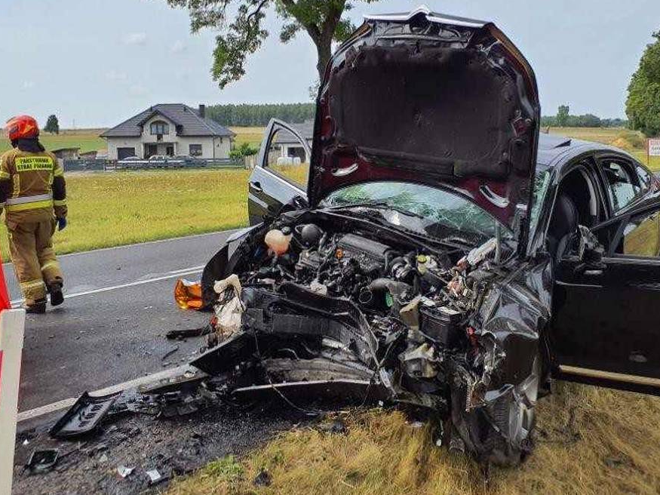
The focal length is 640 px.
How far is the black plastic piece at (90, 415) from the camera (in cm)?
357.0
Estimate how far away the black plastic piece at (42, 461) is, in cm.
316.6
